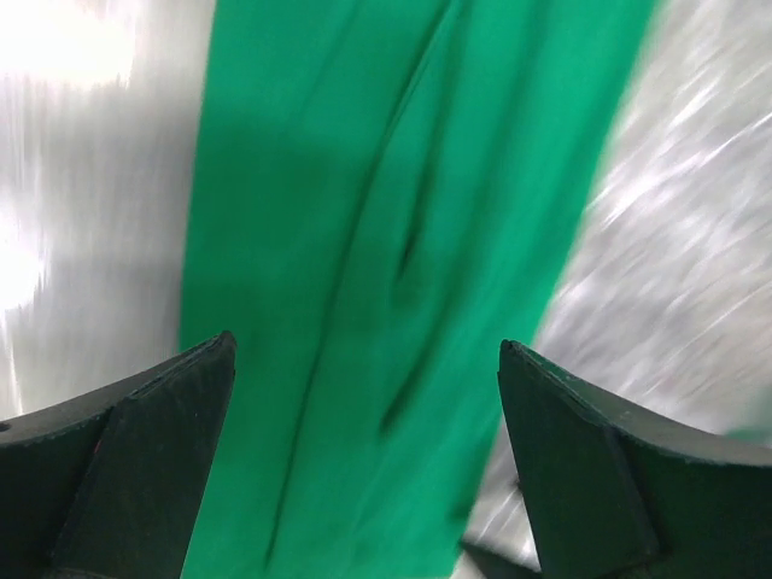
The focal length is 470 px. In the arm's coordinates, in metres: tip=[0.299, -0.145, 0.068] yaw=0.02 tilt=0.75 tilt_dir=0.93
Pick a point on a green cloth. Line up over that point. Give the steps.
Green cloth: at (401, 150)
Where the gripper would land: (304, 298)
Error right in the picture ≈ 0.042 m
Error up in the picture ≈ 0.059 m
Picture right, in the arm's axes = (cos(yaw), sin(yaw)) = (cos(0.02), sin(0.02)) = (1.000, 0.020)
Picture up, in the arm's axes = (-sin(yaw), cos(yaw)) = (-0.020, 1.000)
Move = error right · picture right + error up · picture up = 0.042 · (1.000, 0.020) + 0.059 · (-0.020, 1.000) = (0.041, 0.060) m
New position = tip + move = (0.299, -0.145) + (0.041, 0.060) = (0.340, -0.085) m
Distance to move = √(0.041² + 0.060²) = 0.073 m
Already lined up (within 0.02 m)? 0.073 ≥ 0.02, so no
